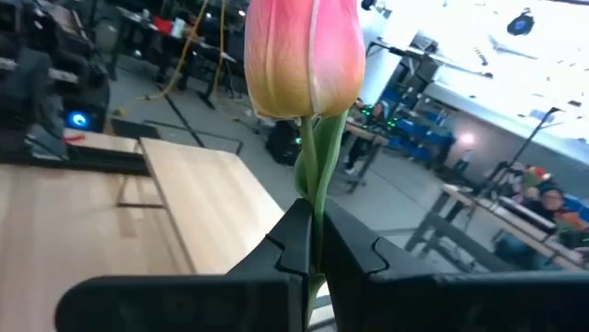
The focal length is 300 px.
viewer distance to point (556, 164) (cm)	352
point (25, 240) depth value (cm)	41
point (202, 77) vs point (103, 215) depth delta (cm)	382
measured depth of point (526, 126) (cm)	393
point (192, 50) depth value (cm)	384
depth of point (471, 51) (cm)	425
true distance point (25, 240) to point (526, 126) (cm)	499
